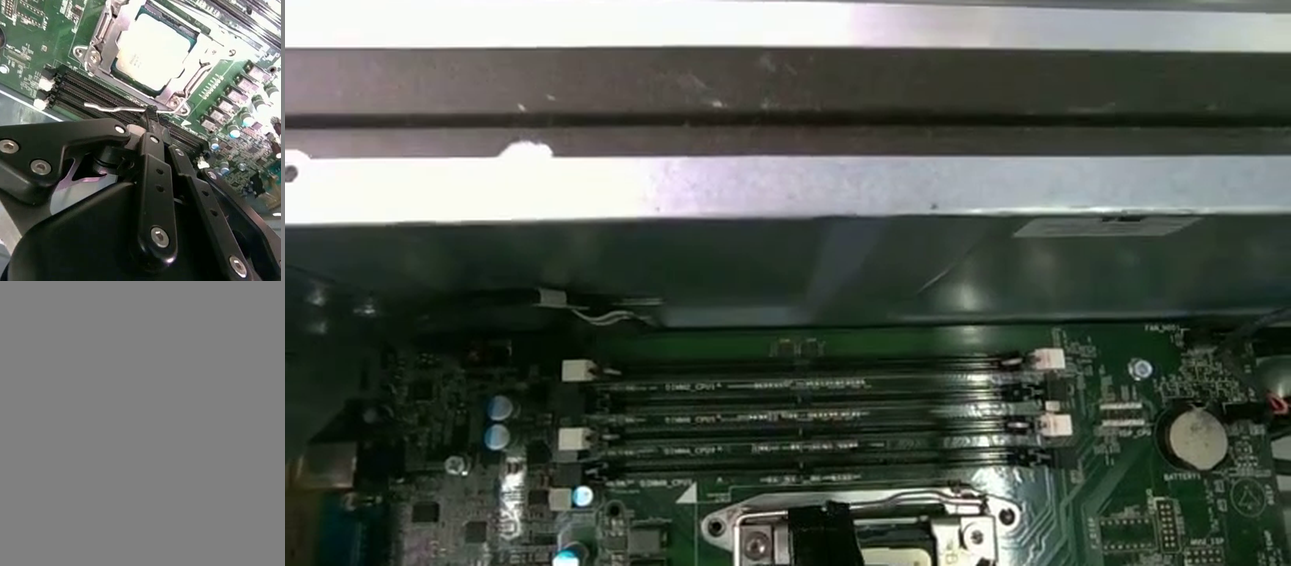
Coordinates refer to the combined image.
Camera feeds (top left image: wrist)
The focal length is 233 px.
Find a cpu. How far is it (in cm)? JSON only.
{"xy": [150, 49], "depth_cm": 15.7}
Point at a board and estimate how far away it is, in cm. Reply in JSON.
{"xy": [23, 35], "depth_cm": 17.2}
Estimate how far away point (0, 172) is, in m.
0.07
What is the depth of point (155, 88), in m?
0.17
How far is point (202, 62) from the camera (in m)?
0.16
